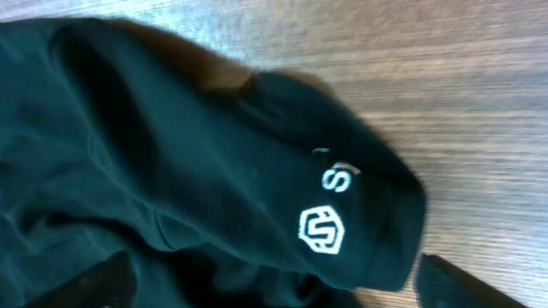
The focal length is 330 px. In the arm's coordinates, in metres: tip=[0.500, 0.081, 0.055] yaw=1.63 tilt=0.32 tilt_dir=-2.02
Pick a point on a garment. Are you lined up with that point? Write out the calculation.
Garment: pixel (257, 200)
Going straight down, the gripper lands at: (300, 229)
Offset right in the picture ≈ -0.018 m
Offset up in the picture ≈ 0.008 m
Picture right, in the arm's axes = (cos(yaw), sin(yaw)) = (cos(1.63), sin(1.63)) = (-0.059, 0.998)
Picture up, in the arm's axes = (-sin(yaw), cos(yaw)) = (-0.998, -0.059)
Move = offset right × picture right + offset up × picture up = -0.018 × (-0.059, 0.998) + 0.008 × (-0.998, -0.059) = (-0.007, -0.018) m
Goal = tip + move = (0.500, 0.081) + (-0.007, -0.018) = (0.493, 0.063) m
Length of the move = √((-0.007)² + (-0.018)²) = 0.019 m
Lined up (within 0.02 m)? 0.019 < 0.02, so yes
